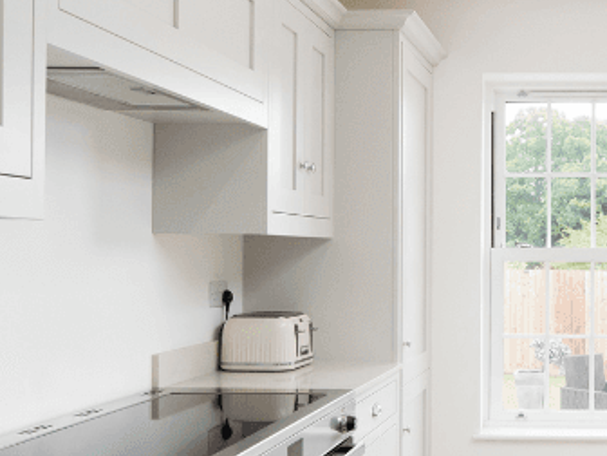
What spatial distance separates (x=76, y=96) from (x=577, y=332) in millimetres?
2483

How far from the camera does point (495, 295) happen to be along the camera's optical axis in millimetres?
4143

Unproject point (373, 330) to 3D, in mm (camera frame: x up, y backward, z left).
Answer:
(-388, -3524, -292)

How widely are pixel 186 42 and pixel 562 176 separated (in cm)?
226

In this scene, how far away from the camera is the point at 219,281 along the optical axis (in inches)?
138

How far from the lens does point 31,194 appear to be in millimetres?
1813

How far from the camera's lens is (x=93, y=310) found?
2696mm

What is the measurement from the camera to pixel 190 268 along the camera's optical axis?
10.8 feet

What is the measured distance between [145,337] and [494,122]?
6.48 ft

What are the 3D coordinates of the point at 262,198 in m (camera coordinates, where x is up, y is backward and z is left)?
(0.09, -2.90, 0.09)

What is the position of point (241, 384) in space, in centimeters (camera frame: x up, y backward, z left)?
(-49, -300, 16)

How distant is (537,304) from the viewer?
13.5ft

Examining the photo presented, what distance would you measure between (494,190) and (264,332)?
1.46 m

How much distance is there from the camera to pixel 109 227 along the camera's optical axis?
2.80 metres

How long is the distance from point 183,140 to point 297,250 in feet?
2.64

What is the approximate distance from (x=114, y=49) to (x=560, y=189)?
258cm

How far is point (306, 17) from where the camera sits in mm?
3259

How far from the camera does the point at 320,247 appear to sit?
3.63 metres
